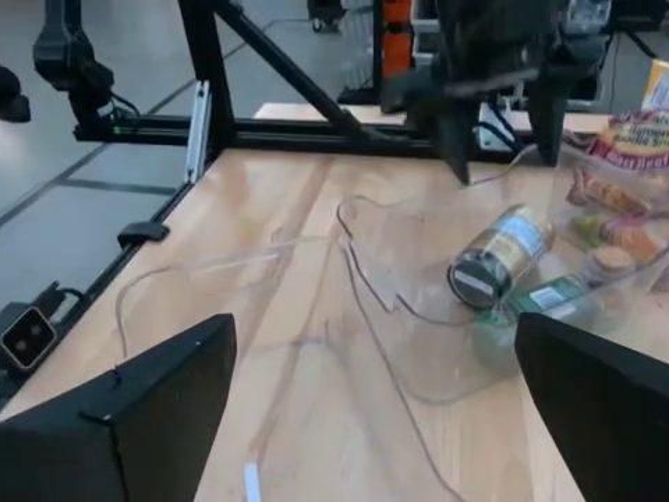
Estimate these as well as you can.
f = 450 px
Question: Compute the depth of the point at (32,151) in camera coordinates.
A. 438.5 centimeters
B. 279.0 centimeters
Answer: B

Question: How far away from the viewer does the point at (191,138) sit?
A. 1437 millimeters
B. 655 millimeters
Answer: B

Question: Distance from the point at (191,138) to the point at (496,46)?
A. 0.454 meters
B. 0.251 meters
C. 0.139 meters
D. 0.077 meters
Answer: A

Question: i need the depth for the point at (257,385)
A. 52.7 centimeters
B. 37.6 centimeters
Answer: B

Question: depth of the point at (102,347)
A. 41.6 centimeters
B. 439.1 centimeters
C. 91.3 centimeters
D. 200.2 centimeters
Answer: A

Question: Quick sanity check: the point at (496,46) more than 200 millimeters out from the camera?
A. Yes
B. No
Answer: A

